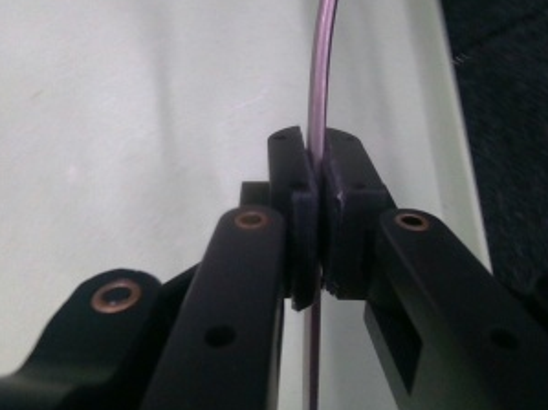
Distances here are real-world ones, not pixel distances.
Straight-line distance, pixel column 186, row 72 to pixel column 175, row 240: 7.4 centimeters.
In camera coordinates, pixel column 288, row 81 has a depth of 17.5 centimeters.
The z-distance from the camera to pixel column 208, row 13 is 18.0 centimeters.
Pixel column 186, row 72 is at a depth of 17.5 centimeters.
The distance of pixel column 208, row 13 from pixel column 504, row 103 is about 14.2 centimeters.
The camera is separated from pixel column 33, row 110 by 17.0 centimeters.
